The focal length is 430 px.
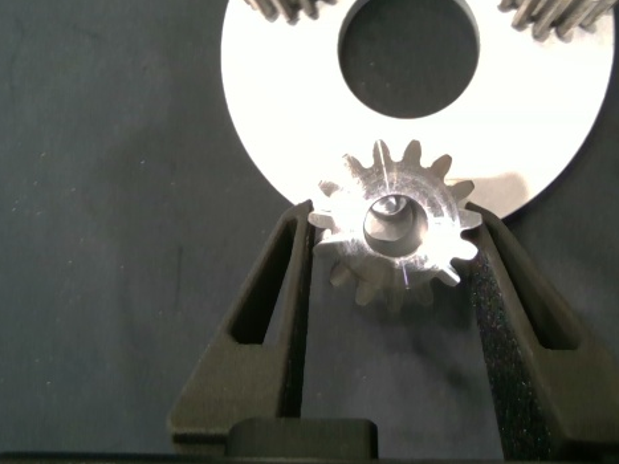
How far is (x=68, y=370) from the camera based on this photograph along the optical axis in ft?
0.636

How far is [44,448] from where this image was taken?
0.198 m

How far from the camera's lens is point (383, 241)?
10.4 cm

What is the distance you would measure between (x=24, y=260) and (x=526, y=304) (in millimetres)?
200

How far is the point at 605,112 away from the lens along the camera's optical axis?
0.475 feet

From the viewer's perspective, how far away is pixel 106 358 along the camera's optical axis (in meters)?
0.190

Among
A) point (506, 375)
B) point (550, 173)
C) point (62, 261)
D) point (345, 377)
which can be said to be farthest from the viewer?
point (62, 261)

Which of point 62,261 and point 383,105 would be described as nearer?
point 383,105

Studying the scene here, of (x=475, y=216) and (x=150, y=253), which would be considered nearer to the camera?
(x=475, y=216)

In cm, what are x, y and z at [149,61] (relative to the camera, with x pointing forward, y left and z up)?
(17.9, 6.4, 6.9)

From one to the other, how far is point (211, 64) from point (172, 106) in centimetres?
2.3

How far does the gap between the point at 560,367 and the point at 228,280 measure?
0.130m

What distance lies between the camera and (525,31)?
0.148 meters

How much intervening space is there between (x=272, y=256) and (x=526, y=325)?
5.5 centimetres

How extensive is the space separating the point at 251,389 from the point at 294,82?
4.96 inches

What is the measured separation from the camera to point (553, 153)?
0.485ft

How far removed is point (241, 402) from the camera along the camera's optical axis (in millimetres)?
69

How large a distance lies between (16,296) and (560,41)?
24.2 centimetres

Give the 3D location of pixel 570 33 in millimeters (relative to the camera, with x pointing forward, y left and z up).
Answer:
(145, -94, 71)

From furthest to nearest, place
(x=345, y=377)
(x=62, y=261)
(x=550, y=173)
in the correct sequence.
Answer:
(x=62, y=261) → (x=345, y=377) → (x=550, y=173)

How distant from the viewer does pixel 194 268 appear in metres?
0.179

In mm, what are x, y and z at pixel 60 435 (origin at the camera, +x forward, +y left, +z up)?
(196, 107, -88)
